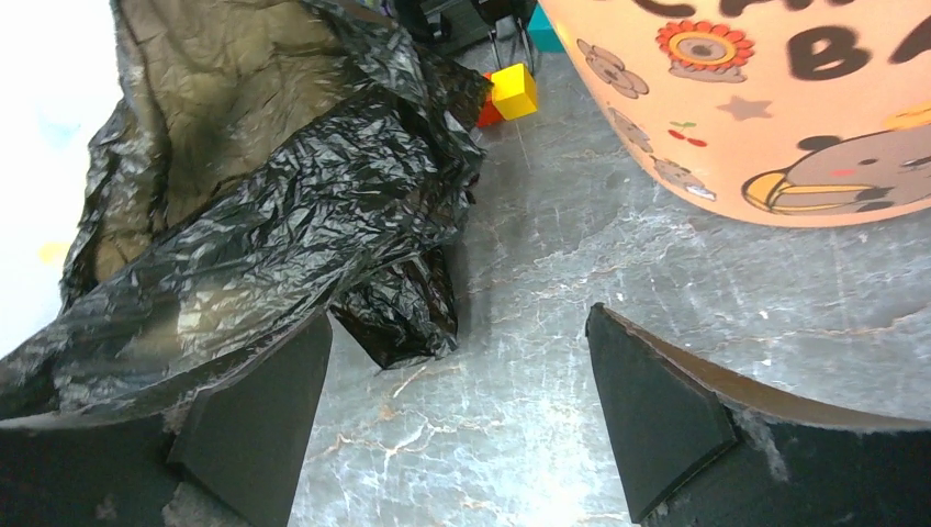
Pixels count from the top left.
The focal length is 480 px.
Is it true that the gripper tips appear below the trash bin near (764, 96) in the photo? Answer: Yes.
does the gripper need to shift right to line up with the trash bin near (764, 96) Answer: Yes.
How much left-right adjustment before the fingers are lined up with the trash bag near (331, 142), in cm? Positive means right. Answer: -6.3
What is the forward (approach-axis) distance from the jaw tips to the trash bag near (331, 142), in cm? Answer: 11.0
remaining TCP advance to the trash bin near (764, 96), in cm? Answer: 3.8
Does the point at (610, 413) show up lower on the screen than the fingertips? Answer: Yes.
